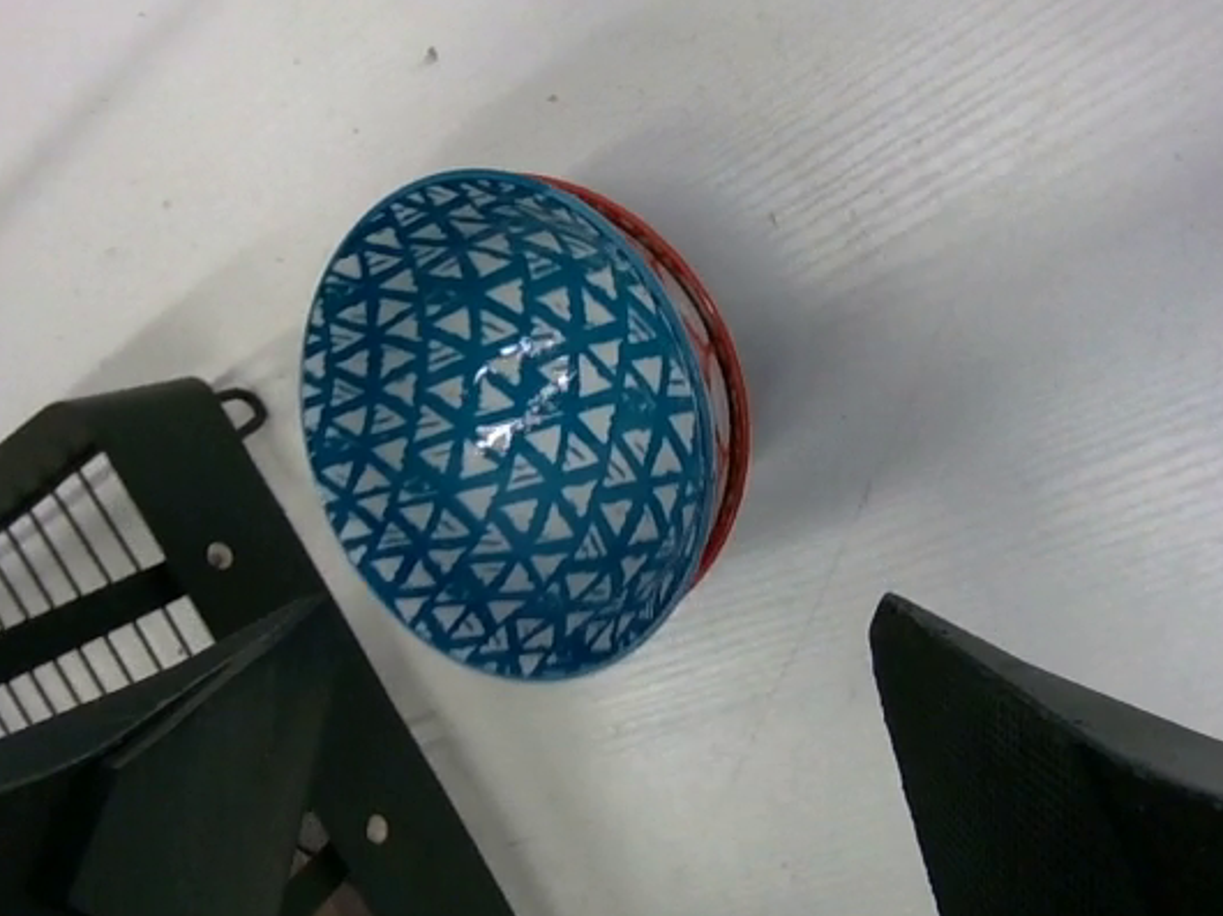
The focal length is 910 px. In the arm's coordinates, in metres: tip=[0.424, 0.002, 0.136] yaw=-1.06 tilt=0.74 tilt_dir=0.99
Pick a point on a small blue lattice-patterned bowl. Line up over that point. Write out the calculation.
Small blue lattice-patterned bowl: at (506, 423)
Going straight down, the gripper lands at: (763, 458)
Gap right in the picture: about -0.063 m
Gap up in the picture: about 0.011 m
Picture right, in the arm's axes = (cos(yaw), sin(yaw)) = (cos(-1.06), sin(-1.06)) = (0.489, -0.872)
Picture up, in the arm's axes = (-sin(yaw), cos(yaw)) = (0.872, 0.489)
Move = gap right * picture right + gap up * picture up = -0.063 * (0.489, -0.872) + 0.011 * (0.872, 0.489) = (-0.021, 0.060) m
New position = tip + move = (0.424, 0.002) + (-0.021, 0.060) = (0.403, 0.062) m
Length of the move = sqrt((-0.021)^2 + 0.060^2) = 0.064 m
Lined up before moving (within 0.02 m)? 0.064 >= 0.02, so no
